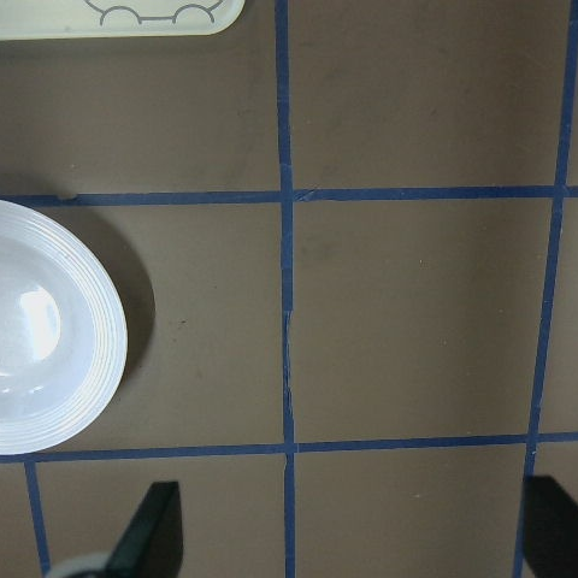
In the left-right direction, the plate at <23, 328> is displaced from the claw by 25.8 cm to the left.
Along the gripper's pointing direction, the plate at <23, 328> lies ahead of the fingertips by 32.6 cm.
